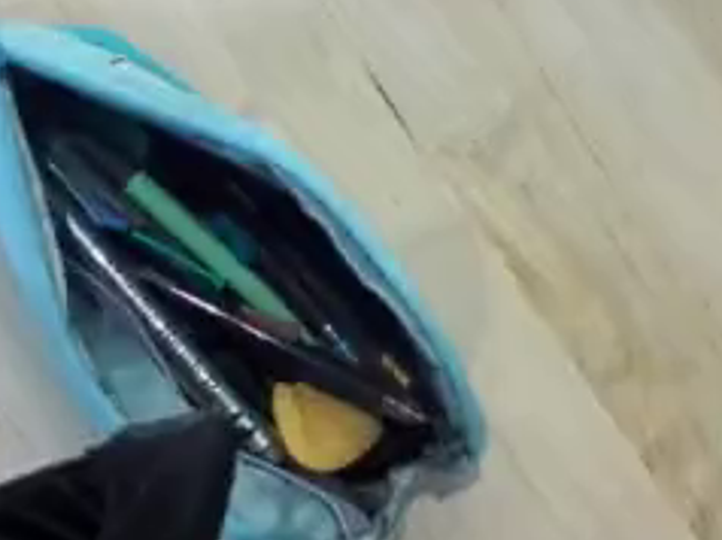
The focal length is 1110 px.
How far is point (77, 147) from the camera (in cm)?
39.6
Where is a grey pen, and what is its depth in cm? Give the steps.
Pixel: (186, 365)
Edges: (61, 216), (276, 462)
Size in pixels = √((276 - 61)² + (462 - 216)²) = 327 px
Real size ≈ 11.2 cm
Distance from the camera = focal length × real size / size in pixels = 1110 × 11.2 / 327 = 38.0 cm
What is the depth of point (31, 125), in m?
0.383
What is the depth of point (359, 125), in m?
0.464
